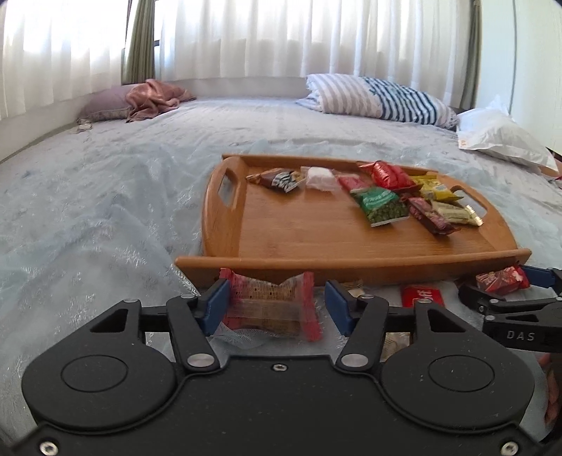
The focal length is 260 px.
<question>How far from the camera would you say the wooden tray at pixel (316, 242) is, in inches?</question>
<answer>9.4</answer>
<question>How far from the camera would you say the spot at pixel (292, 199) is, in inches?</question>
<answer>12.1</answer>
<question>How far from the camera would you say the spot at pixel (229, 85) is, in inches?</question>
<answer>59.8</answer>
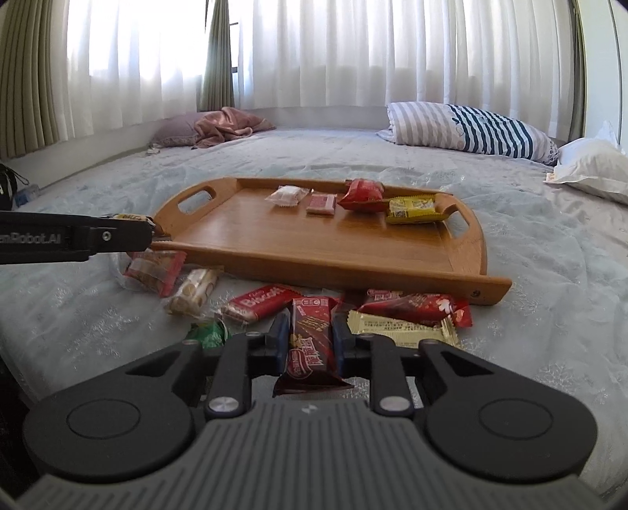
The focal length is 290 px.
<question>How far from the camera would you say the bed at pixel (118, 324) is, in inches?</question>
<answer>7.4</answer>
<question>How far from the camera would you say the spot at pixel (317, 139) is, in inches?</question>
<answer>46.0</answer>
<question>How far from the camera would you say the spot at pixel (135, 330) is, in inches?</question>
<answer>7.2</answer>
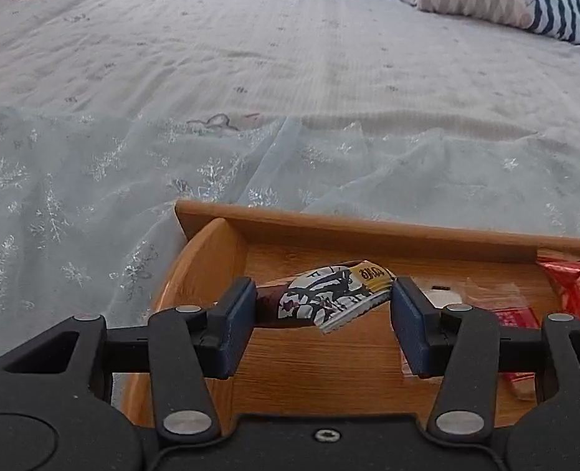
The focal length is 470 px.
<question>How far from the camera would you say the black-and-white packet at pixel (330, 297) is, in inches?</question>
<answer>5.8</answer>
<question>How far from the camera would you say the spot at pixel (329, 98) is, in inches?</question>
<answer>17.5</answer>
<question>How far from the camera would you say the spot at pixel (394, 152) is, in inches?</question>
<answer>14.3</answer>
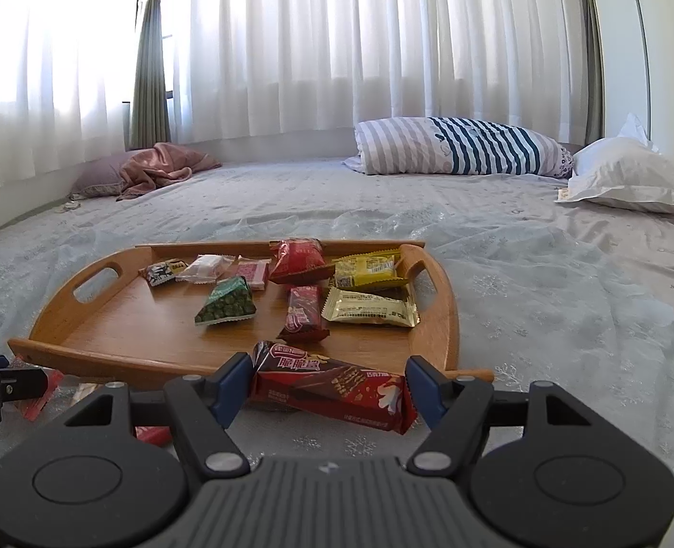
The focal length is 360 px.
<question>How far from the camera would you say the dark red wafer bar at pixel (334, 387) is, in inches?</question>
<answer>5.0</answer>
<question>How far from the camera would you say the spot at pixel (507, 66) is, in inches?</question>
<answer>55.1</answer>
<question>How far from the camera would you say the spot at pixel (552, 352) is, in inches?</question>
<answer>9.2</answer>
